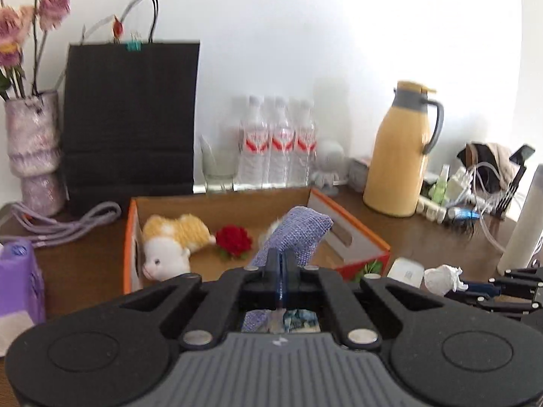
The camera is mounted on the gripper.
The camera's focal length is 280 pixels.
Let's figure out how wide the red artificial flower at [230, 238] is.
about 4.8 cm

